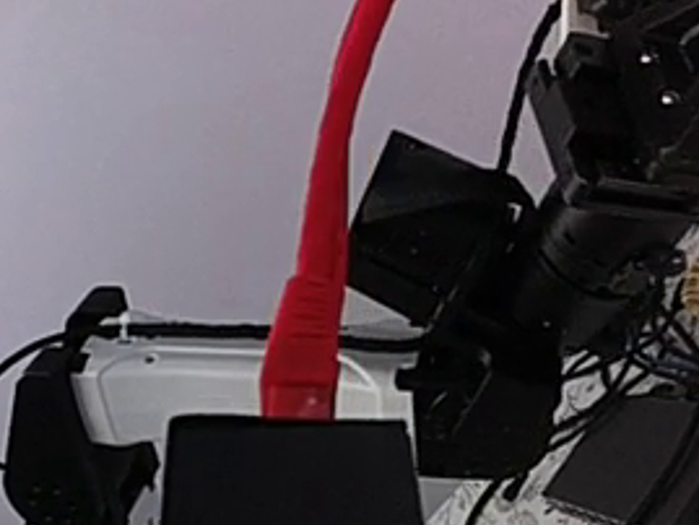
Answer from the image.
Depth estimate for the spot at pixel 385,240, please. 37.3 centimetres, roughly.
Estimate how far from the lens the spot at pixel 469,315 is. Estimated at 38.6 centimetres.
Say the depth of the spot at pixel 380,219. About 36.8 centimetres.
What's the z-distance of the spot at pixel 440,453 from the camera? Depth: 40.1 centimetres.
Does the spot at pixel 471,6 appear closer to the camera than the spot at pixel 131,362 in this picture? nope
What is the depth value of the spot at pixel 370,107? Somewhere near 84.6 centimetres.
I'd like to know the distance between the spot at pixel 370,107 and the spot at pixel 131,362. Best guess: 47.3 centimetres.
